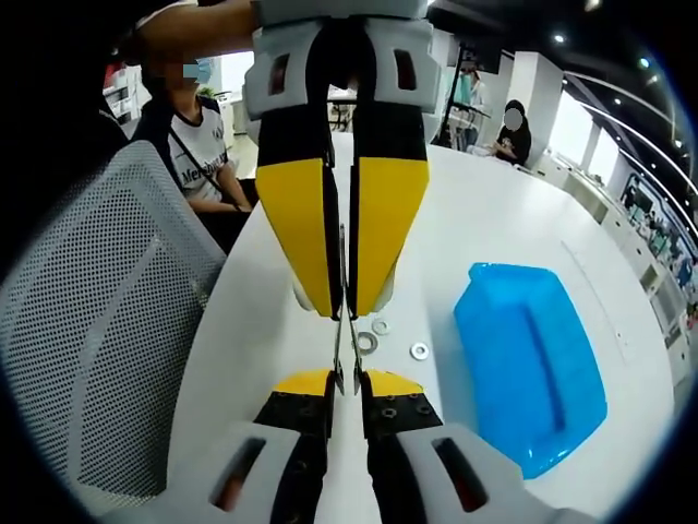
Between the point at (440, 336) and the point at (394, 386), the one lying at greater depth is the point at (440, 336).
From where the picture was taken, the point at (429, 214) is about thirty-one centimetres away.
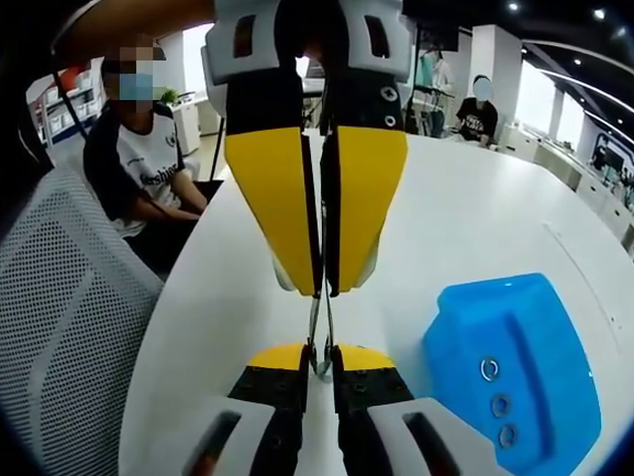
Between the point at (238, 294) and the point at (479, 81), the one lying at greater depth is the point at (479, 81).
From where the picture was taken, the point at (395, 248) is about twenty-three centimetres away.
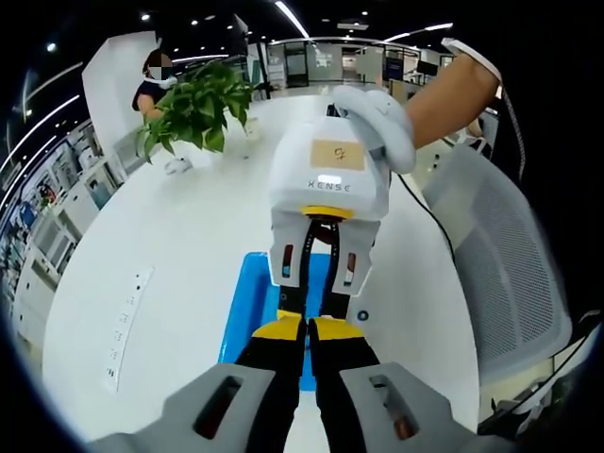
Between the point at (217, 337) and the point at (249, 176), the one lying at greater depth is the point at (249, 176).
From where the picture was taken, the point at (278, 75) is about five hundred five centimetres away.
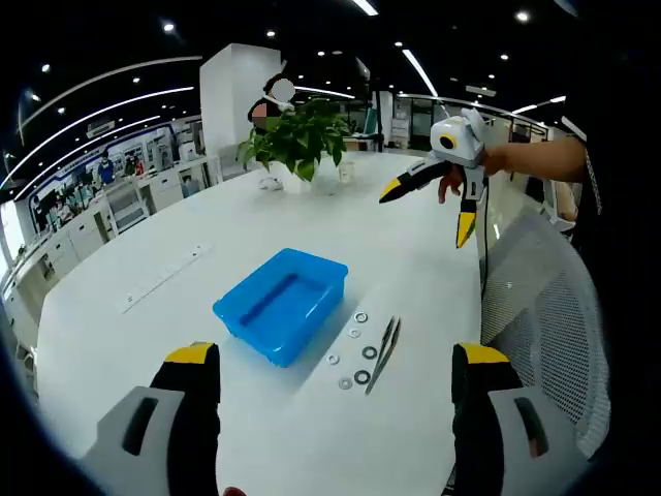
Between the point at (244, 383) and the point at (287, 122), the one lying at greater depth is the point at (287, 122).
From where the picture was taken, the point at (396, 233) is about fifty-one centimetres away.
